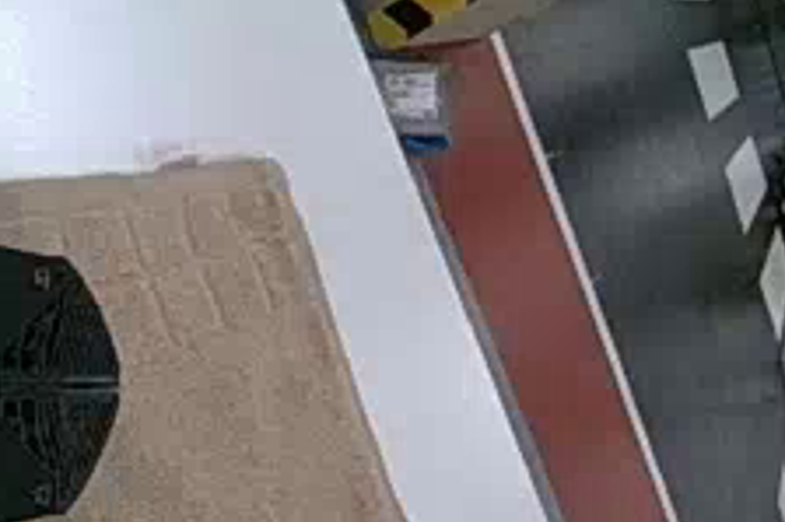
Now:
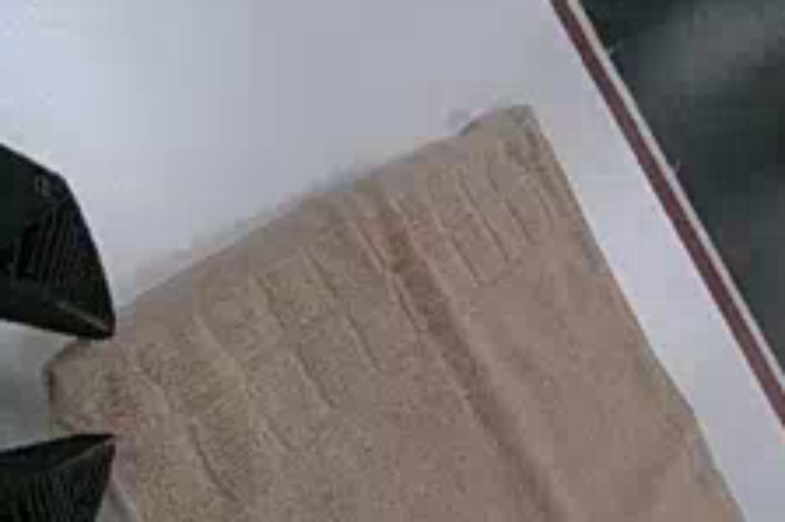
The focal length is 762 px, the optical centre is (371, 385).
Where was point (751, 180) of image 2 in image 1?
[667, 305]
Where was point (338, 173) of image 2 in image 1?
out of view
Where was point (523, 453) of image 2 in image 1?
out of view
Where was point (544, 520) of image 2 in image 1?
out of view
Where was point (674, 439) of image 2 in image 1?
out of view
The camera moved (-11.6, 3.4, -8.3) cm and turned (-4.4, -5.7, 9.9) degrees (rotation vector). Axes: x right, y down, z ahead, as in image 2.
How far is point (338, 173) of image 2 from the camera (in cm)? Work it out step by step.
Same point in image 1: out of view, so can't triangulate
Depth ≈ 32.7 cm
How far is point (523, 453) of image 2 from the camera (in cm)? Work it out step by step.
Same point in image 1: out of view, so can't triangulate
Depth ≈ 33.7 cm
